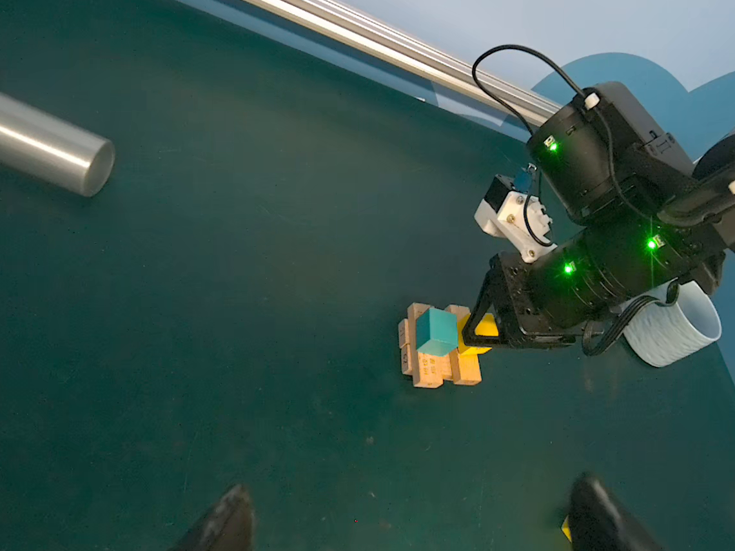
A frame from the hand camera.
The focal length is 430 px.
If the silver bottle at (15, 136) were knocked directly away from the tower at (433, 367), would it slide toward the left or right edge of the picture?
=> left
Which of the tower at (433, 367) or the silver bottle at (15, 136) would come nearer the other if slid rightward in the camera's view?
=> the silver bottle
